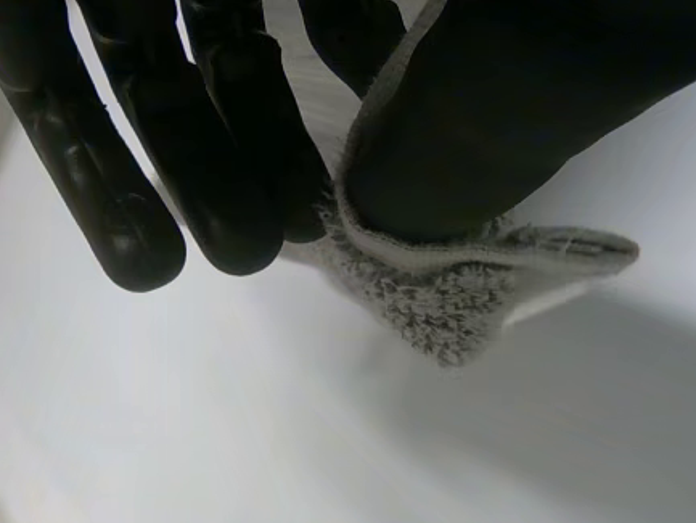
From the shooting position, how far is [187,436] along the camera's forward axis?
0.364 meters

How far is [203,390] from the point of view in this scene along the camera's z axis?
1.200 ft

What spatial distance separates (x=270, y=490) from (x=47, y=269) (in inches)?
13.10

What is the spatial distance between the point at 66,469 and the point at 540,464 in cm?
34.5

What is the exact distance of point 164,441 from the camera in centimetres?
37.5

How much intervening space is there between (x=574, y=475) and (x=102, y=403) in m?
0.323

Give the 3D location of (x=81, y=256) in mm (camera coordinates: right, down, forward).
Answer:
(-218, -4, 503)

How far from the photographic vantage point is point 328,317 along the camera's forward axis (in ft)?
1.059

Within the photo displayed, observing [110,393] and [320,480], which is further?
[110,393]

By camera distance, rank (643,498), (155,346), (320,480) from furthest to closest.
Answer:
(155,346) → (320,480) → (643,498)

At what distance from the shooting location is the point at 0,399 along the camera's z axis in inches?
20.87

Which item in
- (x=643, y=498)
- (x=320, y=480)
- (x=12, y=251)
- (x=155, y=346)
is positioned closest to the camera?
(x=643, y=498)

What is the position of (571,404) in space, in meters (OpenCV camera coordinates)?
(0.083, 0.054, 0.239)

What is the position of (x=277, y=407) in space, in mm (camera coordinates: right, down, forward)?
(-37, 77, 326)

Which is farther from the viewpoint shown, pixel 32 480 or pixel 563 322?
pixel 32 480

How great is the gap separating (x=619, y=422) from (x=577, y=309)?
4.4 cm

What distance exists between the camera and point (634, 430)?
0.224 meters

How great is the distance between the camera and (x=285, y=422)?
12.62 inches

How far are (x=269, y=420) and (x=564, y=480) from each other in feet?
0.504

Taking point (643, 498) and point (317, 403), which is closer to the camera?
point (643, 498)

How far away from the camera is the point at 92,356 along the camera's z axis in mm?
452

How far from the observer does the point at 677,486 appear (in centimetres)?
21.2

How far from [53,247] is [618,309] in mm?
470
